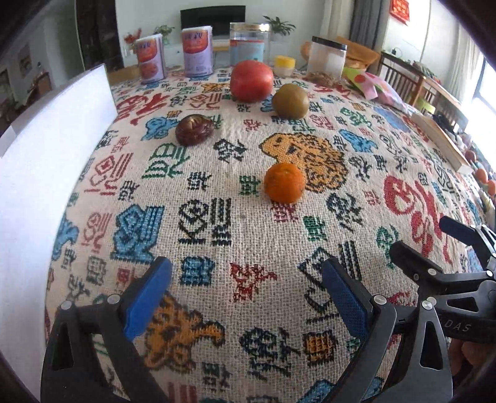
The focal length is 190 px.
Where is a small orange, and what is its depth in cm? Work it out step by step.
Position in the image: (284, 183)
Edge pixels: (277, 203), (291, 163)
Span in pixels = √((291 − 277)² + (203 − 163)²) = 42 px
Physical span ≈ 3.3 cm
Distance from the camera = focal length × physical span ÷ span in pixels = 190 × 3.3 ÷ 42 = 14.9 cm
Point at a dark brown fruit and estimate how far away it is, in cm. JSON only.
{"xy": [194, 129], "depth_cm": 17.8}
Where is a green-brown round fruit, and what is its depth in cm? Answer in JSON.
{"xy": [290, 101], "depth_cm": 20.3}
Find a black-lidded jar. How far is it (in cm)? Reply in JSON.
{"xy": [327, 57], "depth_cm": 30.2}
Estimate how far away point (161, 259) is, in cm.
10.6
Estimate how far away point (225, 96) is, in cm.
26.8
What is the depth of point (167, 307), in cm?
10.1
